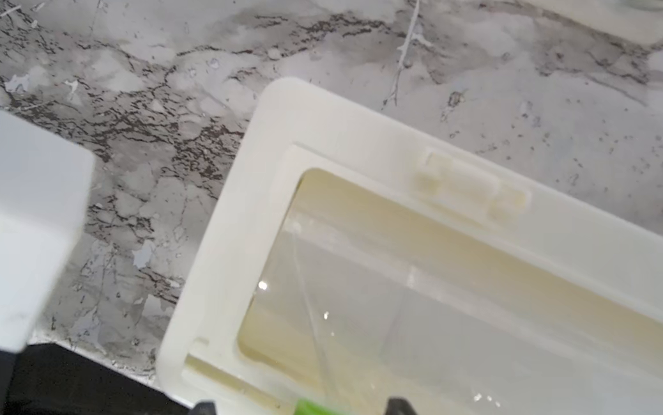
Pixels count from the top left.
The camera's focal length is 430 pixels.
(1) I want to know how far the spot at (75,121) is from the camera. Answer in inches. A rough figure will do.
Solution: The depth is 8 inches.
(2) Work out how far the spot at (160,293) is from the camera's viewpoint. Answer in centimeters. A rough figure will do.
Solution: Close to 19 centimeters.
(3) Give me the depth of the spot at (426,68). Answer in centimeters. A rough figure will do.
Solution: Estimated at 20 centimeters.
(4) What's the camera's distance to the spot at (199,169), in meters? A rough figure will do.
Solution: Approximately 0.19 meters.
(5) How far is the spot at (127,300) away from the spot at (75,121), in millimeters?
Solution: ~84 millimeters
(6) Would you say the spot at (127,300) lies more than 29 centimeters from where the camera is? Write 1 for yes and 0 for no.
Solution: 0
